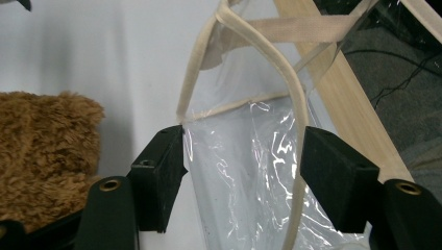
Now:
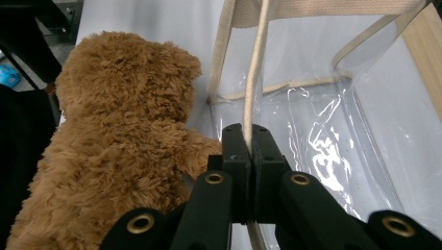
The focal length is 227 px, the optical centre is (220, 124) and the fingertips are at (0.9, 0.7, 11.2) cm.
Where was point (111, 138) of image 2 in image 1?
out of view
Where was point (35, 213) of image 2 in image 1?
out of view
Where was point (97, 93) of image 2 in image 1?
out of view
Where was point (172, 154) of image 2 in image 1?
[70, 209]
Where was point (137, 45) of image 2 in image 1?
[19, 105]
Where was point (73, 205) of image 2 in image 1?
out of view
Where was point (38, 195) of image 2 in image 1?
out of view
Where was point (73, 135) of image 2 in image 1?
out of view
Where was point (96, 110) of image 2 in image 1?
out of view
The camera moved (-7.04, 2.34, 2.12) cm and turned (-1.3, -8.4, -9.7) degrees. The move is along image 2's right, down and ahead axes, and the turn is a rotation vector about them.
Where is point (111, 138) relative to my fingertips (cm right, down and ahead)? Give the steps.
Same point in image 1: out of view, so can't triangulate
Depth by eye ≈ 17.5 cm
Right of the camera = (x − centre x) × depth / focal length = (111 − 220) × 17.5 / 227 = -8.4 cm
Down from the camera = (y − centre y) × depth / focal length = (138 − 124) × 17.5 / 227 = 1.1 cm
From the fingertips = (right, down, depth) − fingertips = (-8.4, 1.1, 17.5) − (0.9, 0.7, 11.2) = (-9.3, 0.4, 6.3) cm
Is that point where the fingertips would close? no
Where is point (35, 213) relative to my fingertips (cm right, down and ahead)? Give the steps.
Same point in image 1: out of view, so can't triangulate
Depth by eye ≈ 15.4 cm
Right of the camera ≈ -12.7 cm
Down from the camera ≈ 6.0 cm
From the fingertips = (right, down, depth) − fingertips = (-12.7, 6.0, 15.4) − (0.9, 0.7, 11.2) = (-13.6, 5.3, 4.2) cm
Is that point where the fingertips would close? no
